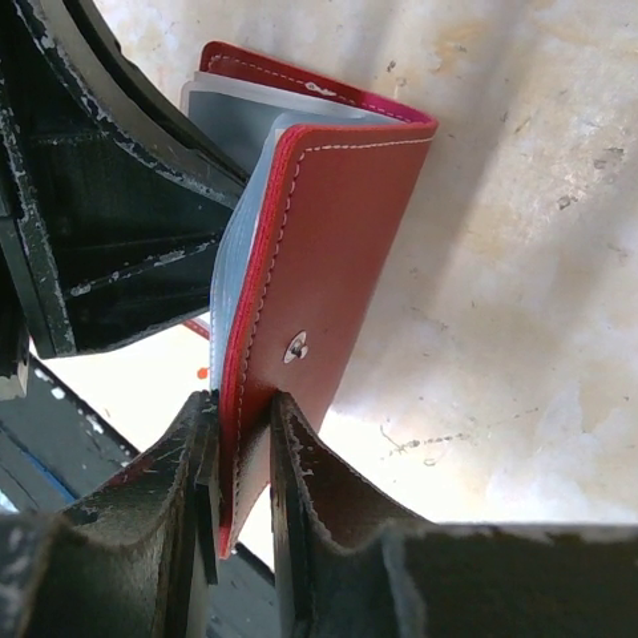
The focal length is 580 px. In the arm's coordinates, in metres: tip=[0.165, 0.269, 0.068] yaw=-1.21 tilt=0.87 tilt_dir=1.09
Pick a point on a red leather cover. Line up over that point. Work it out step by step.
Red leather cover: at (344, 166)
Spot straight below the gripper: (353, 350)
Offset right in the image: about 0.029 m
Offset up in the image: about 0.059 m
Image right, in the arm's axes = (cos(yaw), sin(yaw)) = (cos(-1.21), sin(-1.21)) = (0.353, -0.936)
Image up, in the arm's axes = (-sin(yaw), cos(yaw)) = (0.936, 0.353)
Move = offset right * image right + offset up * image up = 0.029 * (0.353, -0.936) + 0.059 * (0.936, 0.353) = (0.065, -0.006) m
New position = tip + move = (0.165, 0.269) + (0.065, -0.006) = (0.230, 0.263) m
Distance to move = sqrt(0.065^2 + (-0.006)^2) = 0.065 m
Lined up to begin with (within 0.02 m)? 0.065 >= 0.02, so no
